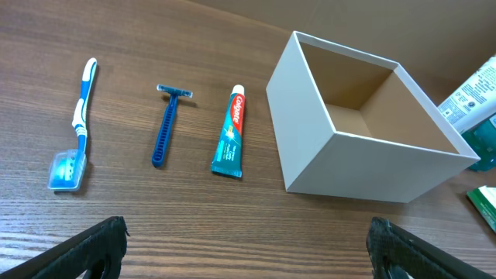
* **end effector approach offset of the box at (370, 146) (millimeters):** 135
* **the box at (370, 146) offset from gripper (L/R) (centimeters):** right: 11.3
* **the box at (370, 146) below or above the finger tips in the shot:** above
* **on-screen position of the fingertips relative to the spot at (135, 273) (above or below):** above
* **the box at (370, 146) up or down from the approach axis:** down
